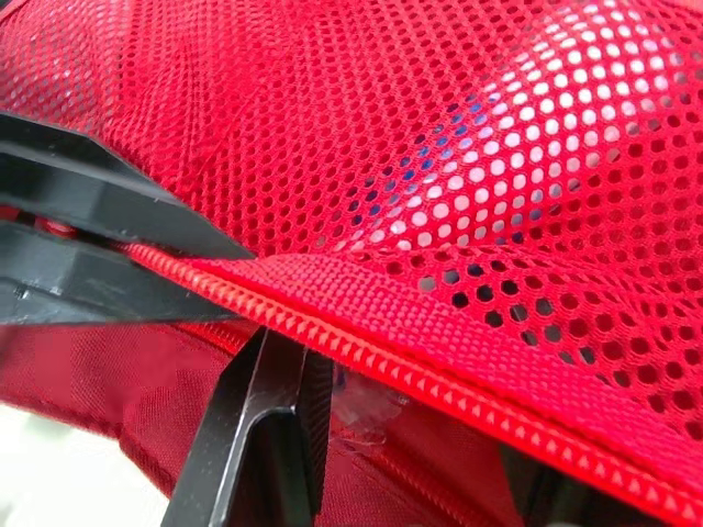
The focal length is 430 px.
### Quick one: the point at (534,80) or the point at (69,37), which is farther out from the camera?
The point at (69,37).

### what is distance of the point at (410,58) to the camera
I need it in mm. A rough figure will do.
Approximately 104 mm.

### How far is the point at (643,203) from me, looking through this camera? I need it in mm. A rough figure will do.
Approximately 88 mm.

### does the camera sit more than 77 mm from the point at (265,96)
Yes.

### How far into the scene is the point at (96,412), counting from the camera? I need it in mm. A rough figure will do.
Approximately 121 mm.

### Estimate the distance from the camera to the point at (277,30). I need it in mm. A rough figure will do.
Approximately 122 mm.

